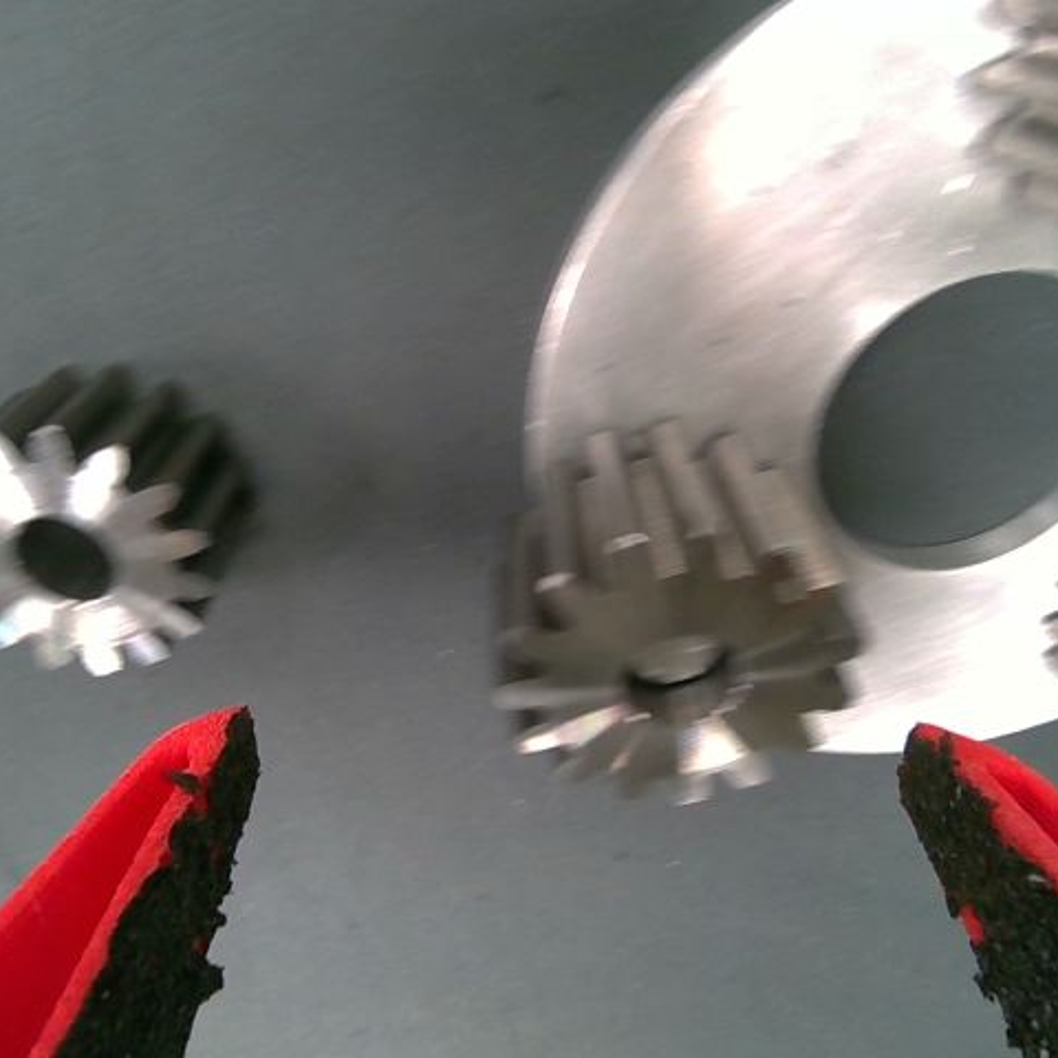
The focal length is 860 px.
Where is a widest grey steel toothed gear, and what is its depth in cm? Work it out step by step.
Location: (677, 638)
Opposite edges: (510, 585), (856, 642)
Span in the image = √((856 - 510)² + (642 - 585)²) = 351 px
Real span ≈ 4.6 cm
Depth = focal length × real span / span in the image = 860 × 4.6 / 351 = 11.3 cm
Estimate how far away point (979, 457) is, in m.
0.139
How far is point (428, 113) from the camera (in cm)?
11.3
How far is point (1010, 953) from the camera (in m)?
0.077
